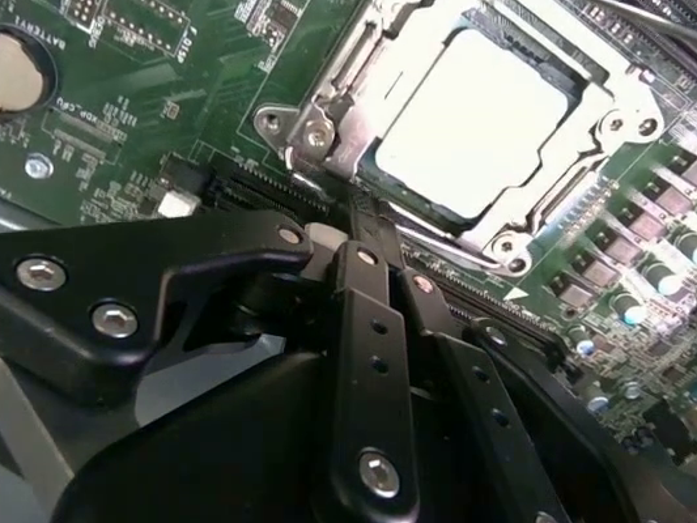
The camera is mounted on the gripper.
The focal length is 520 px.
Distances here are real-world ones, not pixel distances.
So how far is point (x=375, y=519) from point (x=127, y=421)?
3.5 cm

From point (x=215, y=202), how far is point (x=100, y=33)?
5.2 cm

Please tell me the depth of point (x=100, y=33) as seen from the camera.
12.9 cm

Measure the straight-line distance from point (x=255, y=7) to point (x=382, y=239).
6.7 cm

Depth of point (x=382, y=239) from the viewer?
13.5 cm

Looking at this photo, what's the depth of point (x=429, y=135)?
14.2 cm

how about point (x=127, y=421), is it farther than 4 cm from the camera
Yep

Is point (x=215, y=202) at less than 10 cm from the camera?
Nope

